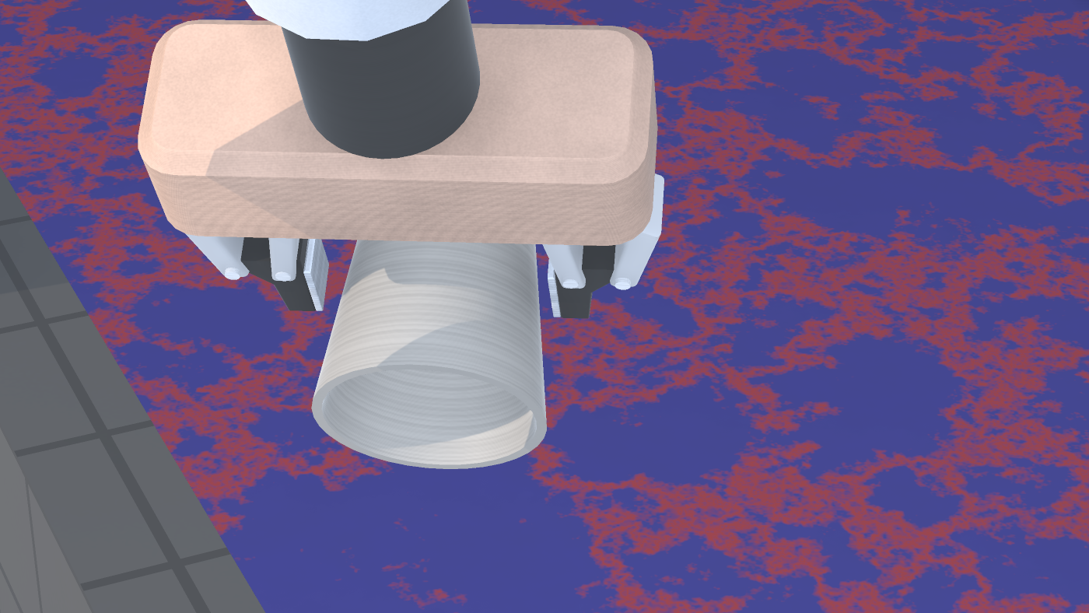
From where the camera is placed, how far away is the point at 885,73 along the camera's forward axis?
3.570 meters

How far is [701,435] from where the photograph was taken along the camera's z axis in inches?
107.76

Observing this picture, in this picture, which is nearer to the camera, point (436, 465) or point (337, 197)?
point (337, 197)

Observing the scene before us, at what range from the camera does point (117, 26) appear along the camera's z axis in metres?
3.690

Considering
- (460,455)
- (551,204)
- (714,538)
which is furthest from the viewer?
(714,538)

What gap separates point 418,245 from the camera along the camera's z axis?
28.46 inches

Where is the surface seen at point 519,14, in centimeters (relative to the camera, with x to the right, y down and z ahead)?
(-3.7, -44.1, 374.3)

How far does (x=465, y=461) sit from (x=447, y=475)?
6.286ft

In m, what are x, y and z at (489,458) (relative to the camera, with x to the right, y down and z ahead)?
(-0.017, 0.046, 0.751)

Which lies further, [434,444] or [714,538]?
[714,538]

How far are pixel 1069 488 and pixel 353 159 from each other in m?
2.115

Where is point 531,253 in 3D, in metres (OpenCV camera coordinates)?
(-0.004, -0.016, 0.744)

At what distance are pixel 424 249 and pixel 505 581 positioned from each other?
180.2 cm

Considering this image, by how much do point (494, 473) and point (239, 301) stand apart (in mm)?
482

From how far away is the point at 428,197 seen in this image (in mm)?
647

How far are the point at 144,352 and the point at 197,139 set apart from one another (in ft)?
7.437

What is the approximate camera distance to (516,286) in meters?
0.727

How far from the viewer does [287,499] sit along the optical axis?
2.623m

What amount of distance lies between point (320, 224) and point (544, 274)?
238.4 centimetres

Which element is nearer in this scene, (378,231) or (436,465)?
(378,231)

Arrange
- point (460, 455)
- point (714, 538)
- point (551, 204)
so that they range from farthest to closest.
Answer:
point (714, 538) > point (460, 455) > point (551, 204)

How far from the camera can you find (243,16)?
146.72 inches

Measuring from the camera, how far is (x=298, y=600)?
2.468 m
